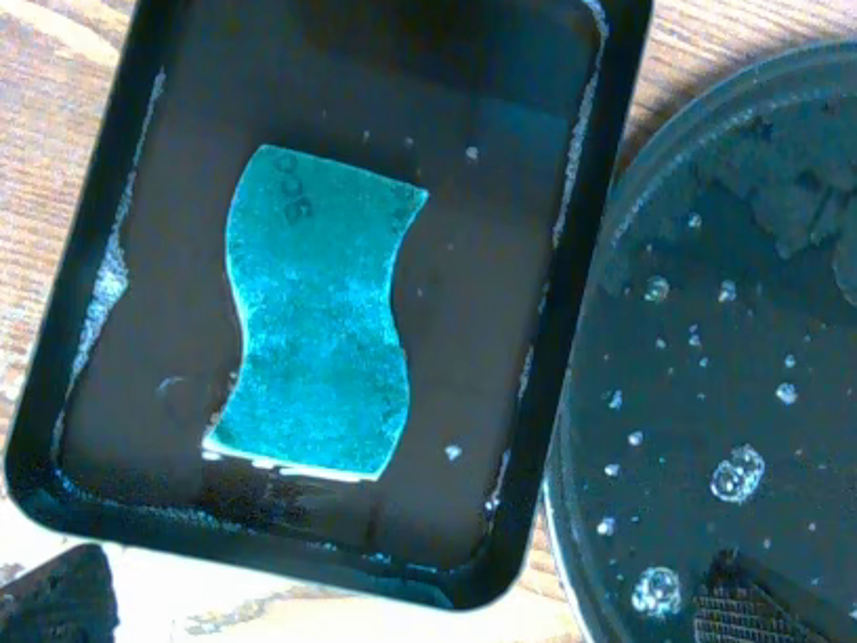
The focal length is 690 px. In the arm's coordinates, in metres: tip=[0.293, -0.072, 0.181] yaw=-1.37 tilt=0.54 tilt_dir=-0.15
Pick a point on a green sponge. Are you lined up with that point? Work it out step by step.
Green sponge: pixel (311, 419)
Spot straight below the gripper: (315, 448)
Error right in the image ≈ -0.002 m
Error up in the image ≈ 0.012 m
Image right, in the arm's axes = (cos(yaw), sin(yaw)) = (cos(-1.37), sin(-1.37)) = (0.199, -0.980)
Image up, in the arm's axes = (-sin(yaw), cos(yaw)) = (0.980, 0.199)
Move = error right × image right + error up × image up = -0.002 × (0.199, -0.980) + 0.012 × (0.980, 0.199) = (0.011, 0.004) m
Goal = tip + move = (0.293, -0.072) + (0.011, 0.004) = (0.304, -0.068) m
Distance to move = √(0.011² + 0.004²) = 0.012 m
Lined up (within 0.02 m)? 0.012 < 0.02, so yes
